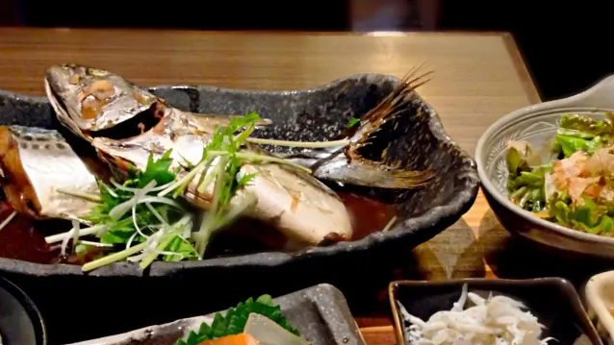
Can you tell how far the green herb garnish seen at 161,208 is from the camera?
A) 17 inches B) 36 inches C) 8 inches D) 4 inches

A

